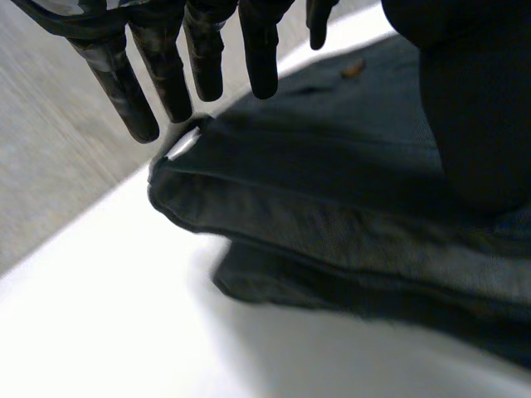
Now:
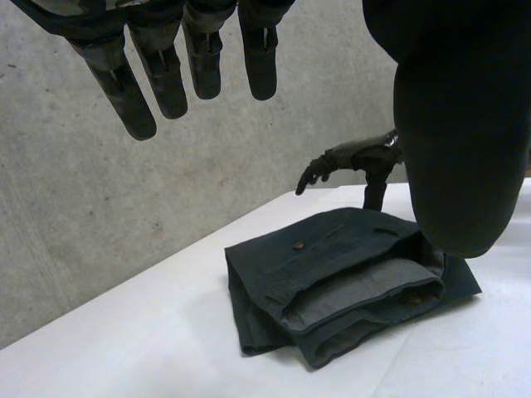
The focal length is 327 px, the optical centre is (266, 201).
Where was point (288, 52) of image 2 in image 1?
out of view
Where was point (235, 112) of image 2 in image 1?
out of view
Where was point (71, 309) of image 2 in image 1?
[119, 184]
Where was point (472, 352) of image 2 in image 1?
out of view
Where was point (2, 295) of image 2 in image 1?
[50, 176]
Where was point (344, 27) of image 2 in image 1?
out of view
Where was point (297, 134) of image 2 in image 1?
out of view
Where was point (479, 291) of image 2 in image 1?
out of view
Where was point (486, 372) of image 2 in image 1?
out of view
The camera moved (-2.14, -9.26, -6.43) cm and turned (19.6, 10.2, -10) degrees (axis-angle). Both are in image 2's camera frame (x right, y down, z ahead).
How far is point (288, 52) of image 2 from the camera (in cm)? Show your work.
Match in image 1: out of view, so can't triangulate
Depth by eye ≈ 100.4 cm
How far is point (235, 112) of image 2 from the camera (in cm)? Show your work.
Match in image 1: out of view, so can't triangulate
Depth by eye ≈ 86.0 cm
